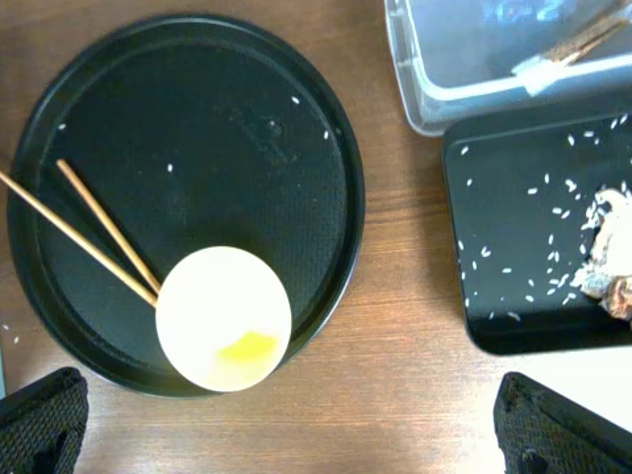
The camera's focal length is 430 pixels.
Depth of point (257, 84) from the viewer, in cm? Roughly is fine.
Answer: 40 cm
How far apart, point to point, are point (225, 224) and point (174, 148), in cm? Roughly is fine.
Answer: 9 cm
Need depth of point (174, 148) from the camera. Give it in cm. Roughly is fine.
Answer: 41 cm
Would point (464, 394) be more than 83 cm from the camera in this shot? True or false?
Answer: False
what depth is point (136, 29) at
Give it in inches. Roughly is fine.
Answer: 16 in
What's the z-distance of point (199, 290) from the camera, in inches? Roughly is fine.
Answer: 15 in
